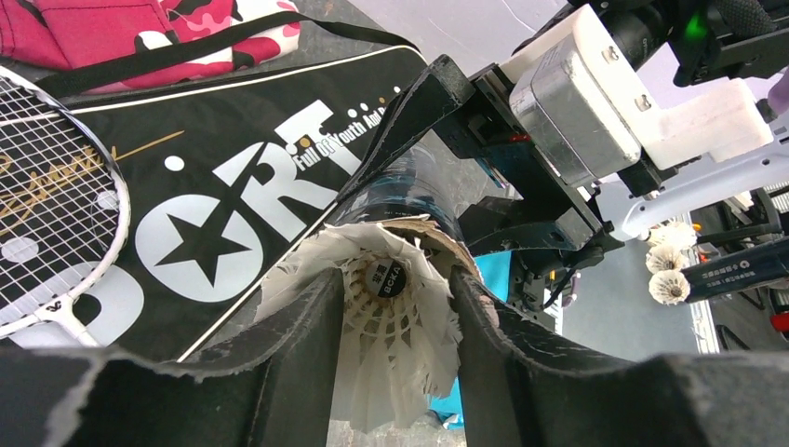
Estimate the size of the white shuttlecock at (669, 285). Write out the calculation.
True size ≈ 6.4 cm
Opposite edges: (669, 270), (669, 304)
Apparent size = 304 - 270 = 34 px
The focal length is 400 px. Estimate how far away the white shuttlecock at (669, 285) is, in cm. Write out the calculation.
Depth = focal length × true size / apparent size = 400 × 6.4 / 34 = 75.3 cm
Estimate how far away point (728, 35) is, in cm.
19.5
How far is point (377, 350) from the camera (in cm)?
15.3
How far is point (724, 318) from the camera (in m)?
2.869
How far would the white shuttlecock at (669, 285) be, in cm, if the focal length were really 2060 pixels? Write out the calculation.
Depth = focal length × true size / apparent size = 2060 × 6.4 / 34 = 387.8 cm
